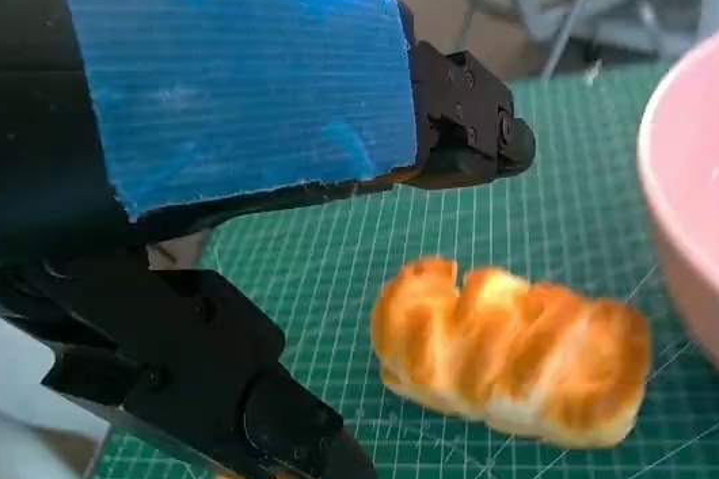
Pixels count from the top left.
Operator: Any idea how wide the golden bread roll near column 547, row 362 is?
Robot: roughly 58 mm
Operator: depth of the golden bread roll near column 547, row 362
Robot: About 189 mm.
